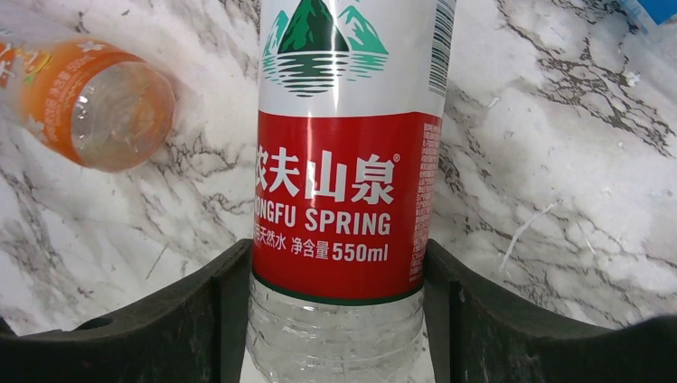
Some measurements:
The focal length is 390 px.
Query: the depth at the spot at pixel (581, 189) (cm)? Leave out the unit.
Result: 17.8
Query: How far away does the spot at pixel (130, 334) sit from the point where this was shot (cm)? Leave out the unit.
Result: 6.6
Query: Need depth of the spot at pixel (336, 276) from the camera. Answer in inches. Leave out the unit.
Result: 4.2
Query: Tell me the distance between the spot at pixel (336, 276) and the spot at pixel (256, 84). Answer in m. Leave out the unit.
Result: 0.152
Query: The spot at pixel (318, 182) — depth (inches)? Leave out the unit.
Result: 4.1
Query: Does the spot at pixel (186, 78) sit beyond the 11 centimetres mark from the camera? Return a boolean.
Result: true
